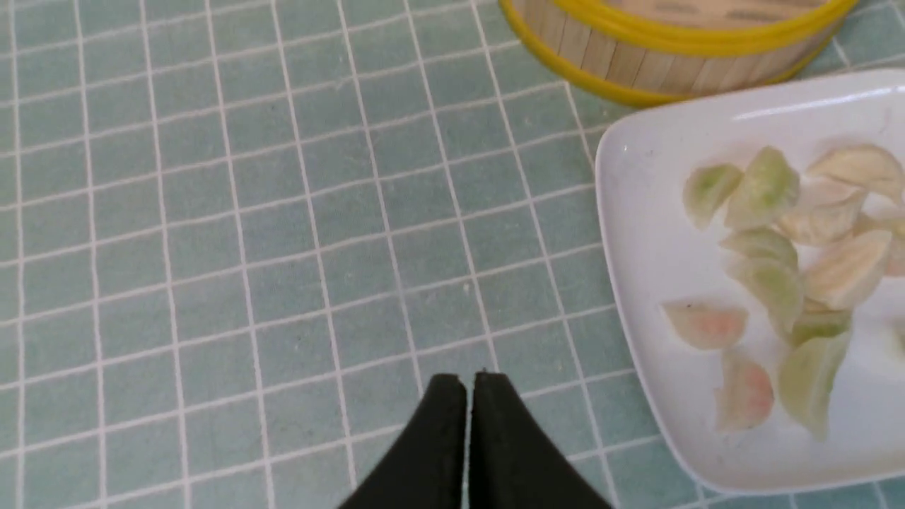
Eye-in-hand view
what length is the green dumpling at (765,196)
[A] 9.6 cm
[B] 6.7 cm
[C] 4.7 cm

C

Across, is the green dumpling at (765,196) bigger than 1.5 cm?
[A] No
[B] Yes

B

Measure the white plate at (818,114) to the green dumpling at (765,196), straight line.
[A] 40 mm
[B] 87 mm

B

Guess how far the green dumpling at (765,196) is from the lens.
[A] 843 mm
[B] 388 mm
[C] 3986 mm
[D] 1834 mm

B

